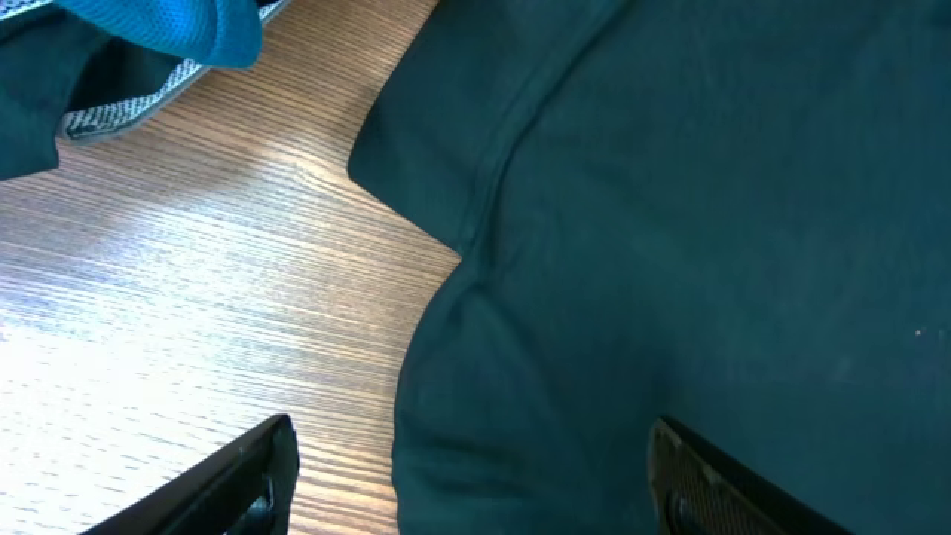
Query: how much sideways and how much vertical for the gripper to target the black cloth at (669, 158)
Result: 104 millimeters to the right and 12 millimeters up to line up with the black cloth at (669, 158).
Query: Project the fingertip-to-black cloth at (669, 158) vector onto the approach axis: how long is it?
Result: 187 millimeters in the pointing direction.
